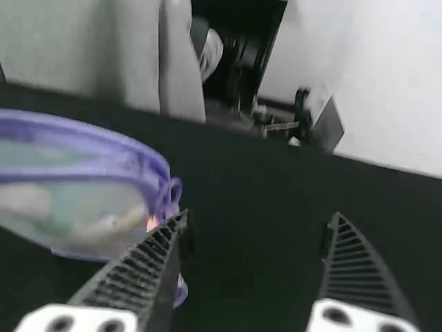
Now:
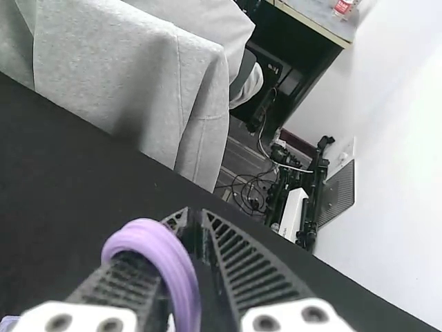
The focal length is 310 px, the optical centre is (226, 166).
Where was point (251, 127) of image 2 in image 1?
[228, 103]
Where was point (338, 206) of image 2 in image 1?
[331, 142]
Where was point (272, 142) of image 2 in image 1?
[252, 111]
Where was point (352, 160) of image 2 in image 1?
[330, 98]
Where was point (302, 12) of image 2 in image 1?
out of view
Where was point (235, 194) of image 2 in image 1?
hidden
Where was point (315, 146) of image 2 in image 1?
[294, 102]
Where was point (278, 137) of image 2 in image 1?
[257, 104]
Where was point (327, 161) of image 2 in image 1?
[309, 110]
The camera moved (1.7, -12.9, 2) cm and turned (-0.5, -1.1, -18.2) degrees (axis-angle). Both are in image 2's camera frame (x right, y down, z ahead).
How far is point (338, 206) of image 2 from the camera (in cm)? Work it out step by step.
In image 1: (331, 142)
Lens distortion: small
Corrected for the turn = (331, 142) rotated by (0.5, 1.1, 18.2) degrees = (340, 174)
Disparity in y = 174 - 206 = -32 px
Pixels from centre = 174 - 166 = 8 px
Depth = (focal length · move down - pixels from centre · move ahead) / disparity = (310 · (-12.9) - 8 · 2) / (-32) = (-3999 - 16) / (-32) = -4015 / (-32) = 125.5 cm
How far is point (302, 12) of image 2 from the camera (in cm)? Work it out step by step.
In image 1: out of view, so can't triangulate
Depth by eye ≈ 128.1 cm
